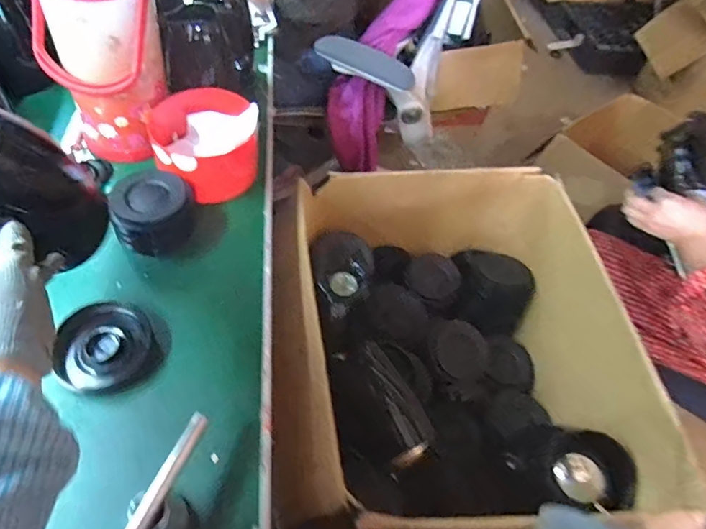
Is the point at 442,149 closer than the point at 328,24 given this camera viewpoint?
No

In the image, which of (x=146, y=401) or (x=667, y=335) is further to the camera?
(x=667, y=335)

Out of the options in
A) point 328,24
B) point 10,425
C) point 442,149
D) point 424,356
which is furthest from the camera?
point 442,149

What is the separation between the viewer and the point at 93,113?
27.67 inches

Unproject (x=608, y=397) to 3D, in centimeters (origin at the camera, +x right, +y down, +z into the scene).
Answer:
(56.1, 29.6, 112.5)

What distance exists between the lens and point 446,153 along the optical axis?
2.02 metres

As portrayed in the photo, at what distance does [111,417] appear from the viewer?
1.750 ft

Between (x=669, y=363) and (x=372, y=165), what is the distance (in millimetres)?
806

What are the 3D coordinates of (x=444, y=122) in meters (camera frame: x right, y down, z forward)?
(0.398, -0.636, 2.146)

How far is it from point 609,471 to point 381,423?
0.34 m

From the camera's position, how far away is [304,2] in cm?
117.8

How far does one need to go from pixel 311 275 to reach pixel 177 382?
259mm

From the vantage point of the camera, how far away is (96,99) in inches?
27.11

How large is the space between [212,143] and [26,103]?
0.41m

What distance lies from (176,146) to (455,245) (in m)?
0.68

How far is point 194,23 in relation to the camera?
0.73 metres

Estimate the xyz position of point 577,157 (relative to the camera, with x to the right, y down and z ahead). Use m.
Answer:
(0.735, -0.359, 1.656)

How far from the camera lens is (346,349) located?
823 millimetres

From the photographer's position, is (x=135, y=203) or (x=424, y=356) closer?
(x=135, y=203)

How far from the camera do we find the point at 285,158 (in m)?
1.80

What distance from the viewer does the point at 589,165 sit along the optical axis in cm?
165.1

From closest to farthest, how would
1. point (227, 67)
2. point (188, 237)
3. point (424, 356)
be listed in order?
point (188, 237) → point (227, 67) → point (424, 356)

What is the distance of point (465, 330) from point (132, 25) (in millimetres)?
783
